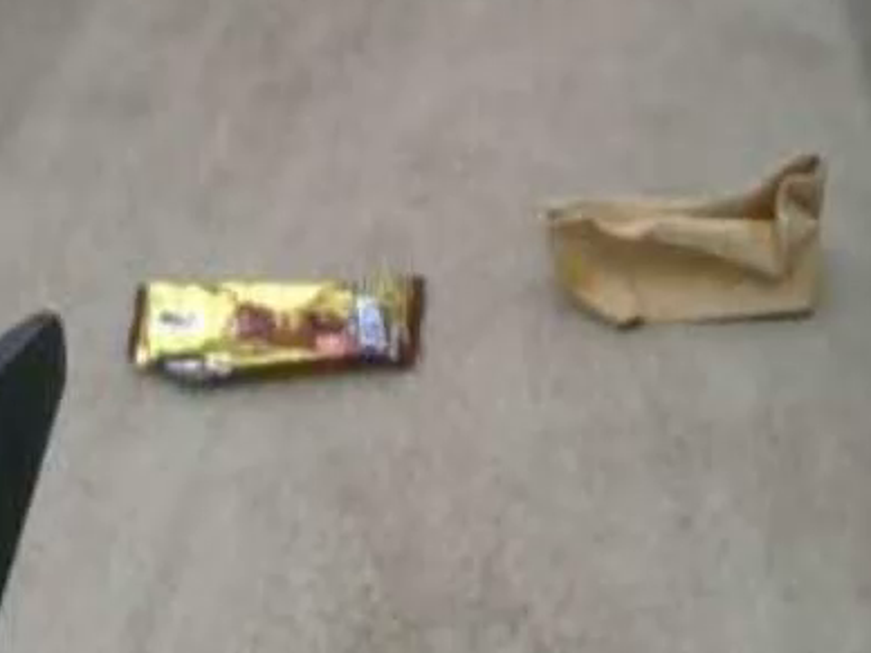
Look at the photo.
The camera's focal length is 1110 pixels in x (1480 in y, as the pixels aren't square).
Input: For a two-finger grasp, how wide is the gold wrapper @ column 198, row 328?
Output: 61 mm
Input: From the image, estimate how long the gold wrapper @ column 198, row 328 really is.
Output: 202 mm
